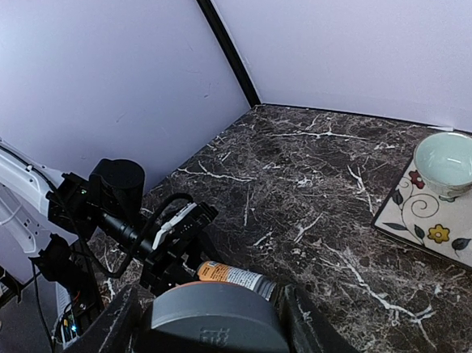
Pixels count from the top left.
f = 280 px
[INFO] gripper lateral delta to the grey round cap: left by 1 millimeter
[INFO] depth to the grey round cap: 72 millimeters
